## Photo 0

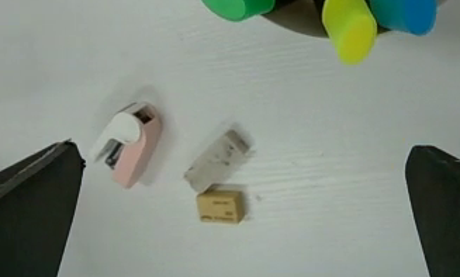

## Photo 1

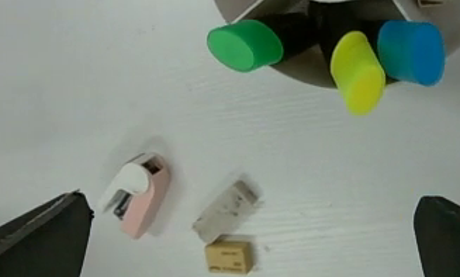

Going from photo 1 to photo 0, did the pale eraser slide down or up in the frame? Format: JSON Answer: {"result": "up"}
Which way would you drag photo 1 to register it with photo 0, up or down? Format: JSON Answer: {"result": "up"}
